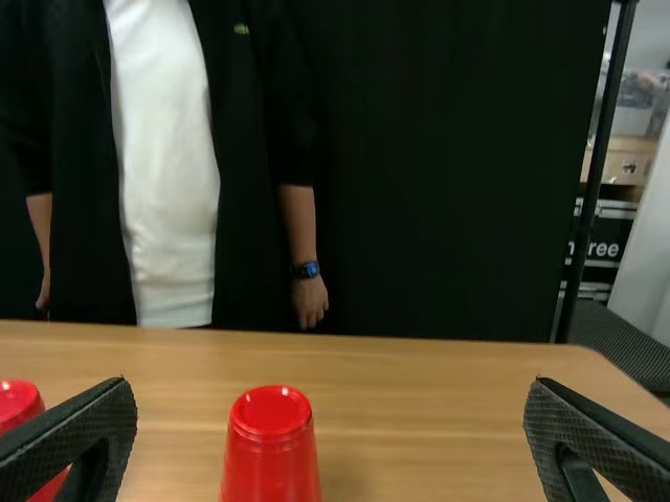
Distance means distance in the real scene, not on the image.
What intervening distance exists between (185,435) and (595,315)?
1.982 metres

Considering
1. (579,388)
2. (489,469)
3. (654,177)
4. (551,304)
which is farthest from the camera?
(654,177)

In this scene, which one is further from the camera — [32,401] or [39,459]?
[32,401]

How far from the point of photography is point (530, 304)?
838 millimetres

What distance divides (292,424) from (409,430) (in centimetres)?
21.5

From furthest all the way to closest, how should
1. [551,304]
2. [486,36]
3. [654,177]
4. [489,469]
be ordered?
[654,177], [551,304], [486,36], [489,469]

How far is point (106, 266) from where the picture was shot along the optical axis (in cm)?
68.0

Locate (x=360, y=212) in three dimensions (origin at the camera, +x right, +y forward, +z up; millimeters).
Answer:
(63, 787, 77)

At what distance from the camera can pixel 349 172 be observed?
2.520 feet

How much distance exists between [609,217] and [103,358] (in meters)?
2.358

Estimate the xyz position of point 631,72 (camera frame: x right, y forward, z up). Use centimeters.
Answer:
(155.3, 205.6, 92.4)

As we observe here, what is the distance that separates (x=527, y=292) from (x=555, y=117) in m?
0.345

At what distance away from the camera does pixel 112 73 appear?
60.0cm

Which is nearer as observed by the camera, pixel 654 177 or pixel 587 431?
pixel 587 431

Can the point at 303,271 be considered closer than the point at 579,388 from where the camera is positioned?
No

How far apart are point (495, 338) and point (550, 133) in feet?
1.395

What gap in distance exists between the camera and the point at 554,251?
0.815 m

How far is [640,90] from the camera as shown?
2075mm

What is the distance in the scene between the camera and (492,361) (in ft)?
2.037

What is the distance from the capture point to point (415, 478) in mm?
395

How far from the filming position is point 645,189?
6.505 ft

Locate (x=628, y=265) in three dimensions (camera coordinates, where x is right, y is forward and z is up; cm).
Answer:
(151.8, 203.1, -6.2)

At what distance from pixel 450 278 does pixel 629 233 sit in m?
1.832
